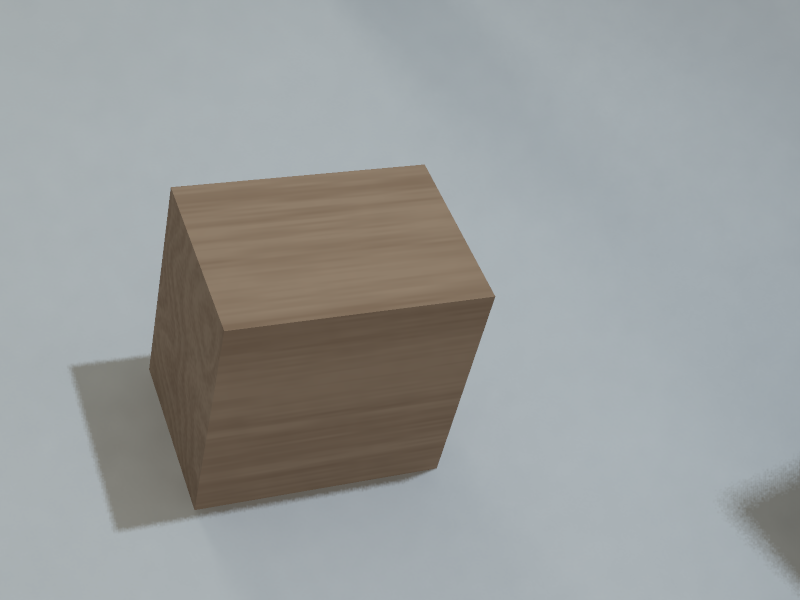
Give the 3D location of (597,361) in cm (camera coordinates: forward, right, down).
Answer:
(43.4, 5.7, 1.8)

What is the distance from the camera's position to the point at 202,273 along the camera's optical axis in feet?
1.10

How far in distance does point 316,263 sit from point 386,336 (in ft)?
0.08

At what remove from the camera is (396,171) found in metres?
0.37

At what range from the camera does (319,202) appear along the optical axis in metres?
0.36

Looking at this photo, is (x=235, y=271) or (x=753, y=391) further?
(x=753, y=391)

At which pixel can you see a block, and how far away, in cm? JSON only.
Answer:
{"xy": [312, 330], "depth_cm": 33.5}

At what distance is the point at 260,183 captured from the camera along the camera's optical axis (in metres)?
0.36

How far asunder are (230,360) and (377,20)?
0.23 metres

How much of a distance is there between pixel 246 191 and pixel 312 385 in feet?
0.16

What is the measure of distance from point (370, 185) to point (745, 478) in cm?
13.5

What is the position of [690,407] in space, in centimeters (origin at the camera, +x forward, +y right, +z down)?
(42.8, 8.2, 3.0)

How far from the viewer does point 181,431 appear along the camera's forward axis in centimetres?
37.3

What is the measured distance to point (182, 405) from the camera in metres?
0.37

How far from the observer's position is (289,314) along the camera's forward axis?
332 mm

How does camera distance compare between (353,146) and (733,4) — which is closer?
(353,146)

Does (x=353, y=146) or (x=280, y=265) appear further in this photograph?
(x=353, y=146)

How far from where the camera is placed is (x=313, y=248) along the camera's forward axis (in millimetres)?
349
